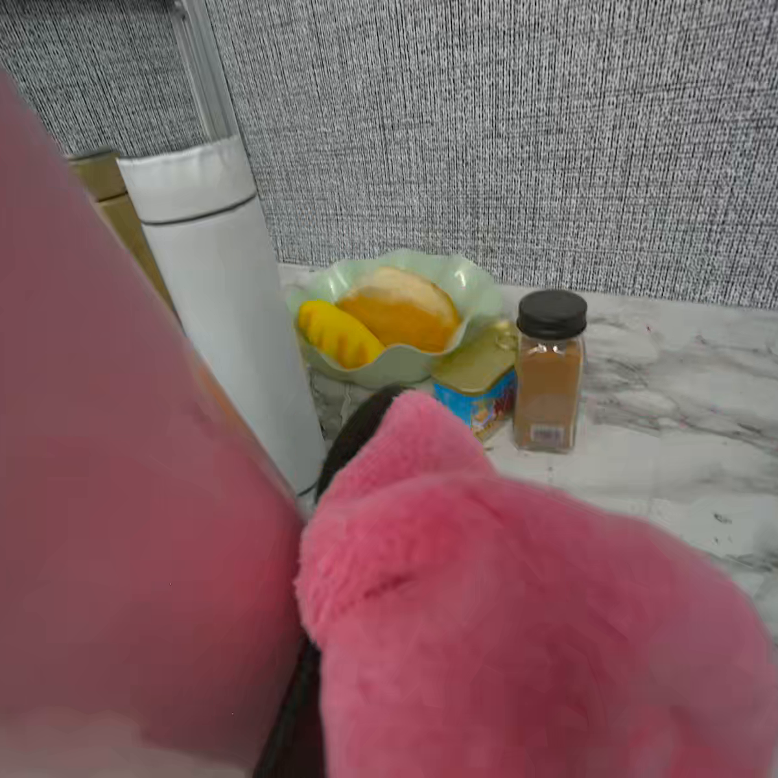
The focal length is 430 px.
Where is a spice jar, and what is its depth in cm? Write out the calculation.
Location: (553, 309)
Edges: (545, 450), (553, 289)
Size in the image = sqrt((553 - 545)**2 + (450 - 289)**2) = 161 px
True size ~ 11.2 cm
Depth = focal length * true size / size in the image = 430 * 11.2 / 161 = 29.9 cm
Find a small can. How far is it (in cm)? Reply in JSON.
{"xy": [475, 377], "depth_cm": 33.4}
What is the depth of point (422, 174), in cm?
59.7
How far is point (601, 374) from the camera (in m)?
0.39
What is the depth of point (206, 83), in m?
0.66
